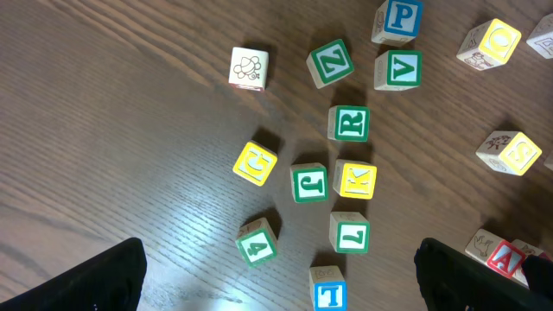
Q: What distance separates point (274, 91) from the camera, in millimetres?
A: 269 mm
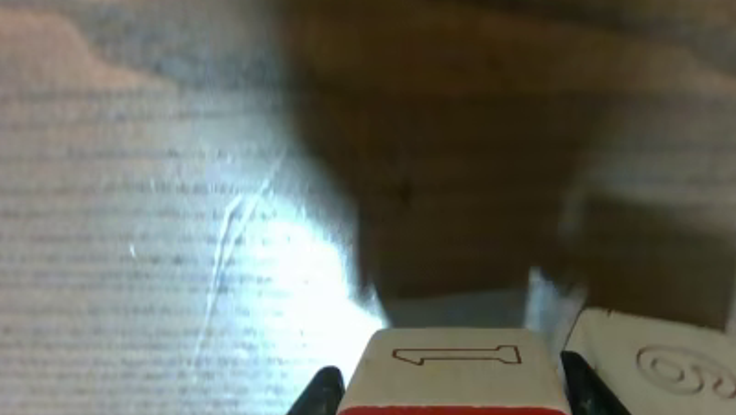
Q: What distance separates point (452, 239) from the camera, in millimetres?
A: 103 mm
